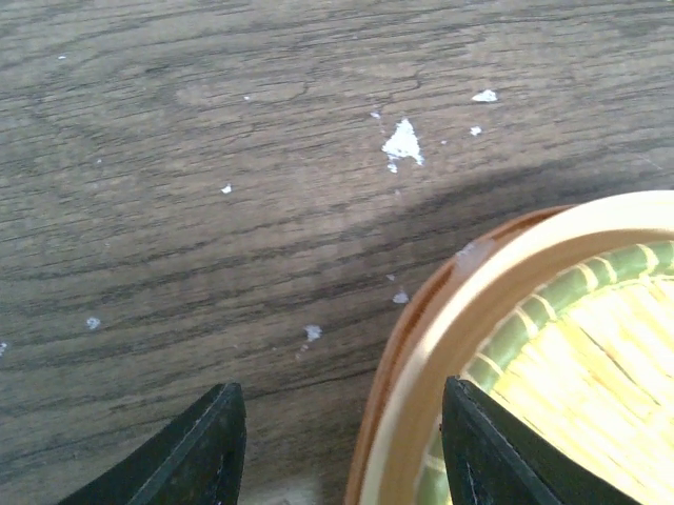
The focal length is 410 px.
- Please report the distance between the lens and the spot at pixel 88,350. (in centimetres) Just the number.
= 12.5
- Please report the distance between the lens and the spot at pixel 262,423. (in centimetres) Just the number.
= 13.0
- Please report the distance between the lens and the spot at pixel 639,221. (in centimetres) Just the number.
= 12.3
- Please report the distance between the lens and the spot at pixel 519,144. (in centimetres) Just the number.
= 16.5
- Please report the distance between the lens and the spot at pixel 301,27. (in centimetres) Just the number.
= 15.9
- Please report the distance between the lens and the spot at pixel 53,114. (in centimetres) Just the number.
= 13.7
